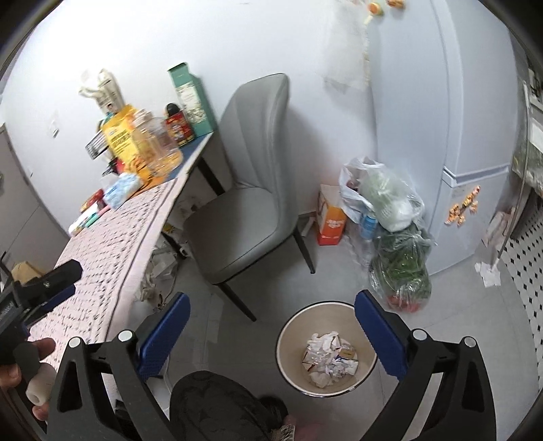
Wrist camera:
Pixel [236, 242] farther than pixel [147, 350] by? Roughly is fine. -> 0.65 metres
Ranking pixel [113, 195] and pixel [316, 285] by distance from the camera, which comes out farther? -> pixel [316, 285]
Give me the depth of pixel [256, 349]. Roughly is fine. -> 0.86 metres
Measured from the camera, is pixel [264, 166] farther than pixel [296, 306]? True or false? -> false
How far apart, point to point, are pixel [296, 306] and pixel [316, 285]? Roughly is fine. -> 0.15 metres
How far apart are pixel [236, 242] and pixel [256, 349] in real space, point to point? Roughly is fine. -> 0.53 metres
